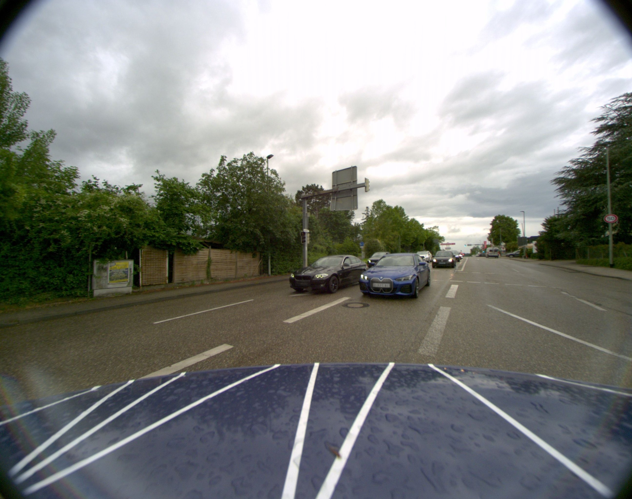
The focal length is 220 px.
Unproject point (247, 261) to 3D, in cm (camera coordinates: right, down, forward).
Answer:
(-464, 65, 1478)

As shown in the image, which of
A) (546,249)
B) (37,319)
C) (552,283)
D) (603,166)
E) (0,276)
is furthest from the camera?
(546,249)

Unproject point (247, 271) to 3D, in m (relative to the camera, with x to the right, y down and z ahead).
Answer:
(-4.61, 1.32, 14.72)

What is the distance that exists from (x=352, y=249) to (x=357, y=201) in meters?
35.2

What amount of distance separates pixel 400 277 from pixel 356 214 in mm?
74891

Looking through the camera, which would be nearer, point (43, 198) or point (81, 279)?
point (43, 198)

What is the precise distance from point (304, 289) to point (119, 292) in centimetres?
741

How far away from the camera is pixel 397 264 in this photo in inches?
380

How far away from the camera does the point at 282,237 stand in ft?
50.7

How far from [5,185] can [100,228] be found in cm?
236

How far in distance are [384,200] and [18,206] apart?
134ft

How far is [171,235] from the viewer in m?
10.2

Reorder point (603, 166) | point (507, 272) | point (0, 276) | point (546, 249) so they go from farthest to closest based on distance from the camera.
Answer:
point (546, 249) → point (603, 166) → point (507, 272) → point (0, 276)

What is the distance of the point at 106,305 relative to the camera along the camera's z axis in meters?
7.84

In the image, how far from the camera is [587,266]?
16.5 m

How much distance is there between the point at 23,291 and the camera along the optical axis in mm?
7000

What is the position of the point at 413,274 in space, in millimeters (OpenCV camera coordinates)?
(3207, 746, 7369)

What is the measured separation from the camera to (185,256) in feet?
36.3

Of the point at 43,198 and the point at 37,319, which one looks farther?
the point at 43,198

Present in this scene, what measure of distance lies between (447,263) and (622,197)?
44.5 ft

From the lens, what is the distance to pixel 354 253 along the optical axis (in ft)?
160

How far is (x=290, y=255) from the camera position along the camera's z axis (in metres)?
17.6
